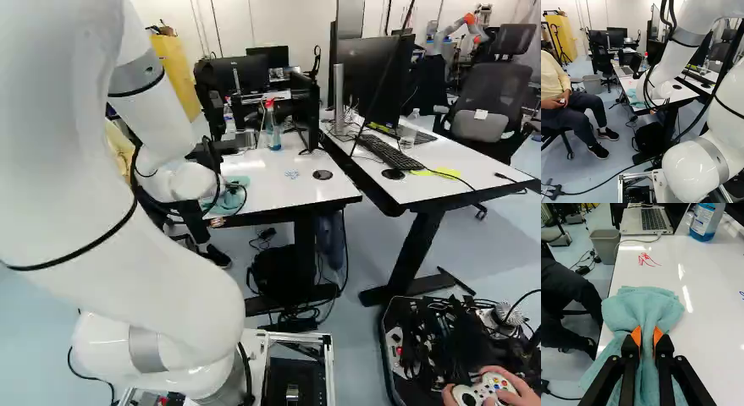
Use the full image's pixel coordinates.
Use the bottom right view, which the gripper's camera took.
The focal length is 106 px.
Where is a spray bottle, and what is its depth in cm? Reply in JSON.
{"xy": [705, 221], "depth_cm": 36.0}
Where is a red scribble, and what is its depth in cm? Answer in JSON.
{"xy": [647, 257], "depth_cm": 35.6}
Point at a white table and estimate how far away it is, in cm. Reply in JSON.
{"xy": [704, 358], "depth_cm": 18.8}
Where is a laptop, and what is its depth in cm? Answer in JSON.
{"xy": [648, 221], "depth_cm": 48.5}
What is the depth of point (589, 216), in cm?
275.6
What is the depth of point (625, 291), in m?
0.259
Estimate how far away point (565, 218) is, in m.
2.404
